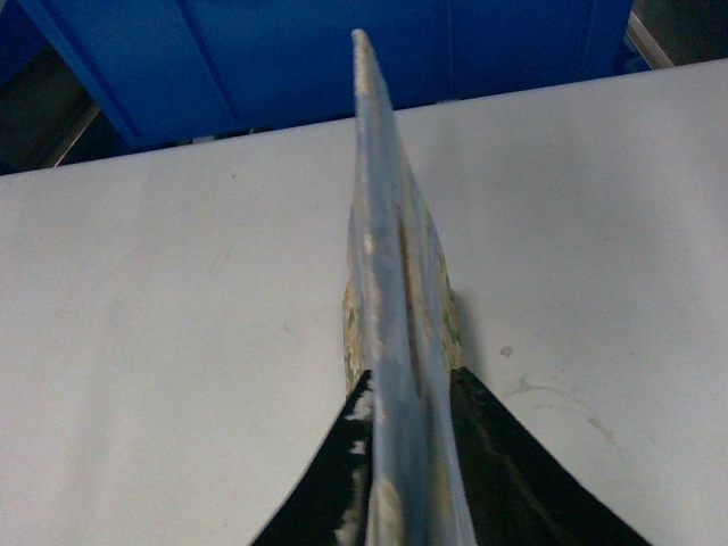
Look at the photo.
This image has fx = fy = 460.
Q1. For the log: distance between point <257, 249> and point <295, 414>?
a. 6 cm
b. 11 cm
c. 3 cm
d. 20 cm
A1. b

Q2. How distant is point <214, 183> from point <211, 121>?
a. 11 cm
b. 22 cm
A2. a

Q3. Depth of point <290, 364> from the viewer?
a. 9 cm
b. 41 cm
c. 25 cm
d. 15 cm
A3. c

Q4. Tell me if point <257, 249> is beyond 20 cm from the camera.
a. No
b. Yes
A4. b

